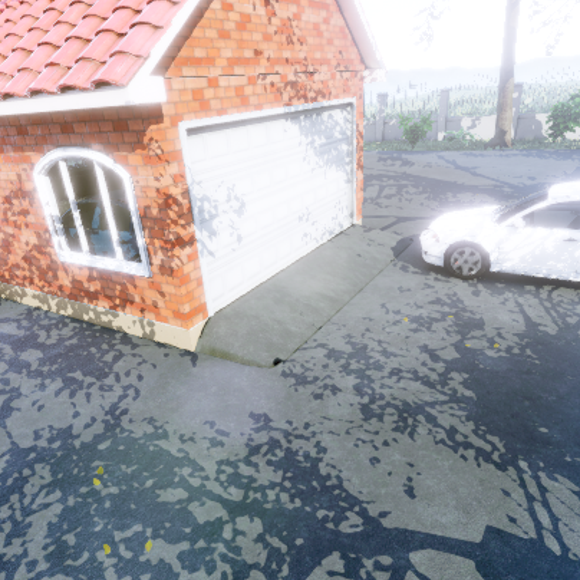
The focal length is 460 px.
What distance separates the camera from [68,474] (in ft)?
13.9

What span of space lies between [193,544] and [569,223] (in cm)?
823

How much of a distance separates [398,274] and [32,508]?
6.59 metres

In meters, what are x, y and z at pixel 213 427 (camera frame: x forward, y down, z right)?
(4.78, 1.47, -0.82)

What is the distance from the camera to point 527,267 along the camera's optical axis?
745cm

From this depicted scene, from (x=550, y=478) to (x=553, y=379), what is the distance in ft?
5.31

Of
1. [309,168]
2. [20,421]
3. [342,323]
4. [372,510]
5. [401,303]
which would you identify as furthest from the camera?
[309,168]

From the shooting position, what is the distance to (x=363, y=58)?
9.55 metres

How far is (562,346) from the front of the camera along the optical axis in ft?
19.2

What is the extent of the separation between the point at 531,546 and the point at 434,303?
168 inches

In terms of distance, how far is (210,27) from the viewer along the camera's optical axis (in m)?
5.77

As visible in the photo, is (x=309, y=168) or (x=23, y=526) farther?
(x=309, y=168)

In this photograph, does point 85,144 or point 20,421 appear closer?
point 20,421

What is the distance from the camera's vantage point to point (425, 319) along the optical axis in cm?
676

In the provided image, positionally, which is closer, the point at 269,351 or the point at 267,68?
the point at 269,351

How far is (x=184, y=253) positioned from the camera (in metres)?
5.89

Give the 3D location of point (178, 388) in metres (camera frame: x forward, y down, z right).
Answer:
(5.49, 1.21, -1.36)

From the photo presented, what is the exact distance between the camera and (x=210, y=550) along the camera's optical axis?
341cm

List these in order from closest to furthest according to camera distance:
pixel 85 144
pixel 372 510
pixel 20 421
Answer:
pixel 372 510
pixel 20 421
pixel 85 144

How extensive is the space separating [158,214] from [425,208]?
882 cm

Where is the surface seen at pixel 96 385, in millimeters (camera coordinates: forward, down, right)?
(5652, 1219, -2447)

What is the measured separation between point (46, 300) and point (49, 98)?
3.89m

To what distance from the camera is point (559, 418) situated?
15.1 ft
